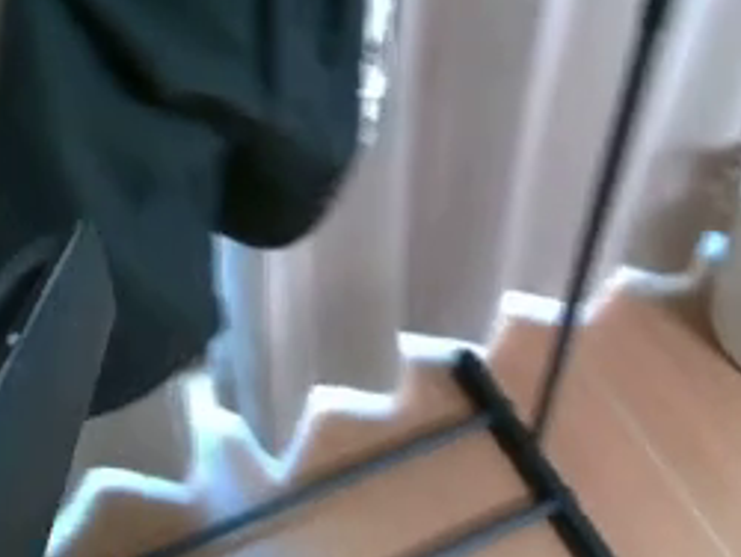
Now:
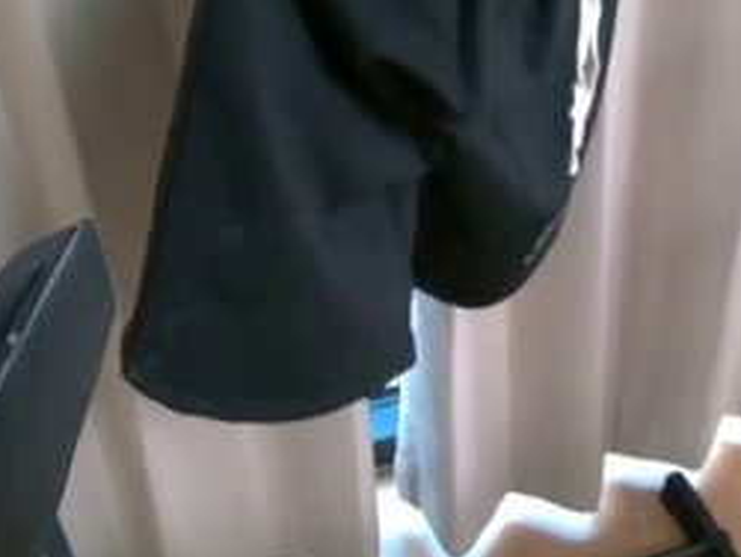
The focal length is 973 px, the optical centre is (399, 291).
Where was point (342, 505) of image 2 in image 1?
[154, 417]
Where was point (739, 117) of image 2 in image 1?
[519, 36]
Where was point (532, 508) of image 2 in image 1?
[337, 396]
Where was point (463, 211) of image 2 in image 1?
[263, 172]
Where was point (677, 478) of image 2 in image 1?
[466, 354]
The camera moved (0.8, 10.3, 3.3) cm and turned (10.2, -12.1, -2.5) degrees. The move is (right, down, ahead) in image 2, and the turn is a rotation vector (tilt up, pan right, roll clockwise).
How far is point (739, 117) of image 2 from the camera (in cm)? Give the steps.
In image 1: (519, 36)
Lens distortion: small
With the camera's turn undone = (519, 36) rotated by (-10.2, 12.1, 2.5) degrees = (738, 217)
Shift in y = 217 − 117 = 100 px
Pixels from centre = 217 − 291 = -74 px
Depth = (focal length × move down − pixels from centre × move ahead) / shift = (973 × 10.3 − (-74) × 3.3) / 100 = (10021.9 − (-244.2)) / 100 = 10266.1 / 100 = 102.7 cm
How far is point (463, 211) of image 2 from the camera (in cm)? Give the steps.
In image 1: (263, 172)
Lens distortion: small
With the camera's turn undone = (263, 172) rotated by (-10.2, 12.1, 2.5) degrees = (472, 345)
Shift in y = 345 − 211 = 134 px
Pixels from centre = 345 − 291 = 54 px
Depth = (focal length × move down − pixels from centre × move ahead) / shift = (973 × 10.3 − 54 × 3.3) / 134 = (10021.9 − 178.2) / 134 = 9843.7 / 134 = 73.5 cm
